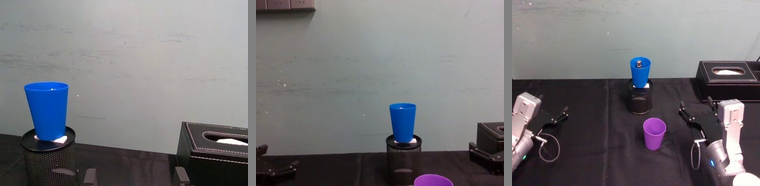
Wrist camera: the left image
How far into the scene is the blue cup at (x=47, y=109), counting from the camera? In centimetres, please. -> 26.7cm
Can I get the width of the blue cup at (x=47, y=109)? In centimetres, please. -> 5.1cm
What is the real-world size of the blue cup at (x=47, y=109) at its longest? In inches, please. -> 3.7in
